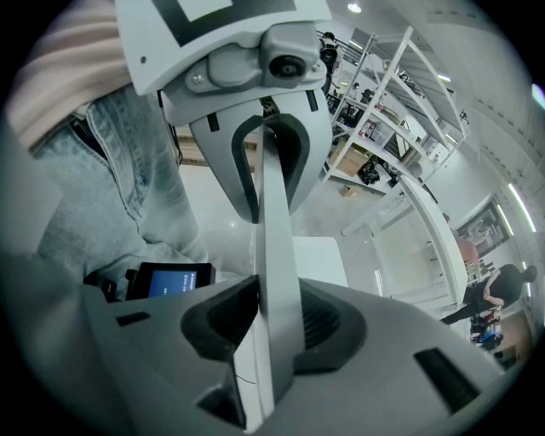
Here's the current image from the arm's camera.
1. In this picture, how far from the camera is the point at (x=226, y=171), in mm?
83 mm
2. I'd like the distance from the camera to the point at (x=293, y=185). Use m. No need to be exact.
0.10 m
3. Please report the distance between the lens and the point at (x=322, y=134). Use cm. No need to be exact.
8 cm
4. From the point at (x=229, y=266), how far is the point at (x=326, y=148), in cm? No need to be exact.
93 cm
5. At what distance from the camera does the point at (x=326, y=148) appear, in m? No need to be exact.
0.09 m
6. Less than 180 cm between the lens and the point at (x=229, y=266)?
Yes
